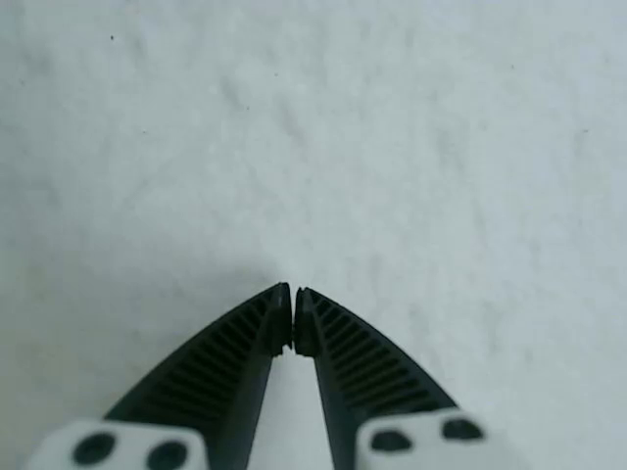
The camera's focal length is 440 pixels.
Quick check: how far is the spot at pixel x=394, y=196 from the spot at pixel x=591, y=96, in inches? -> About 3.3 inches.
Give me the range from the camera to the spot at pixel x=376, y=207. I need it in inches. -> The spot at pixel x=376, y=207 sits about 5.8 inches away.
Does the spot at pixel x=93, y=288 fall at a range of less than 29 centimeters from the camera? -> yes
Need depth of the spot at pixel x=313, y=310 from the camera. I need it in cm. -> It's roughly 11.5 centimeters from the lens.
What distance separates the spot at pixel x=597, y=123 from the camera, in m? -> 0.162 meters.
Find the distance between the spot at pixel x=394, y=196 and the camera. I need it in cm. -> I'd say 14.9 centimeters.
